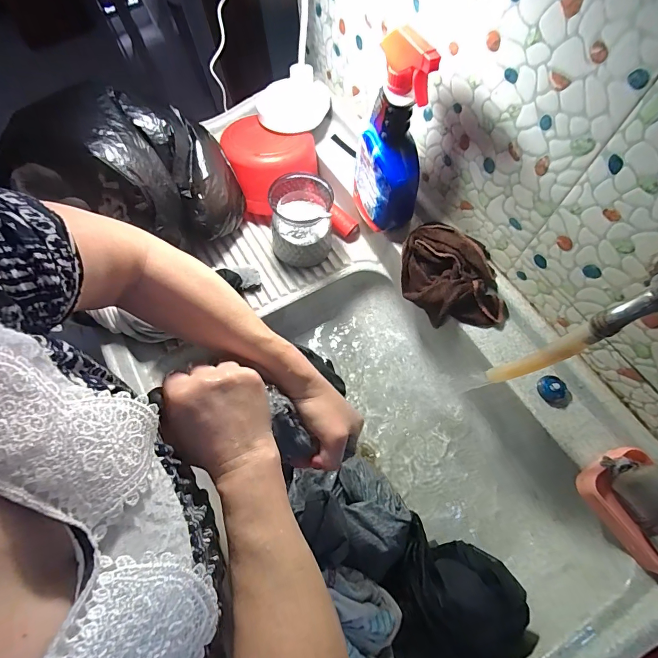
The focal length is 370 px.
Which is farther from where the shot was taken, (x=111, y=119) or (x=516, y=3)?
(x=111, y=119)

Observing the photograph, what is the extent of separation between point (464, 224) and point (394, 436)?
1.228ft

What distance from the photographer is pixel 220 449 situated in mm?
309

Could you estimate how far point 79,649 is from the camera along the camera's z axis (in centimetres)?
15.5

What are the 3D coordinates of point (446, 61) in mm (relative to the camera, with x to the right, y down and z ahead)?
(139, -317, 437)

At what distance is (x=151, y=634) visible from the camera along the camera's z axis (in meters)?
0.177

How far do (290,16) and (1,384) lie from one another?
70.5cm

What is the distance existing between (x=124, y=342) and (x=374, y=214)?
438 millimetres

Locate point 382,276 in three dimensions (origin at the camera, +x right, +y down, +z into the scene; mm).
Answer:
(100, -99, 691)

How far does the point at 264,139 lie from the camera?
64.0 centimetres

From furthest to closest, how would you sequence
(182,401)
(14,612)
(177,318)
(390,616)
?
(390,616), (177,318), (182,401), (14,612)

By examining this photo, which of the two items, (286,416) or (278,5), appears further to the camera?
(278,5)

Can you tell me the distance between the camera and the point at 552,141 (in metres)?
0.375

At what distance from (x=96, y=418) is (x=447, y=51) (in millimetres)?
510

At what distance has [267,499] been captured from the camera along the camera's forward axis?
296mm

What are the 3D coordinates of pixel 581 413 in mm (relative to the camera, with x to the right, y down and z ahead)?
(338, 114, 495)

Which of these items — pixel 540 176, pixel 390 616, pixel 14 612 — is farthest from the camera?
pixel 390 616

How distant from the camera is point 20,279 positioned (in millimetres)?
212

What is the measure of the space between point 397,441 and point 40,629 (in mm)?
557

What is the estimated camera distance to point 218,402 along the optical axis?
1.041 ft

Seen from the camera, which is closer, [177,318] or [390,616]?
[177,318]

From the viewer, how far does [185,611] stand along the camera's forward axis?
19.6 centimetres

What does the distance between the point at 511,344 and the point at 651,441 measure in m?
0.192
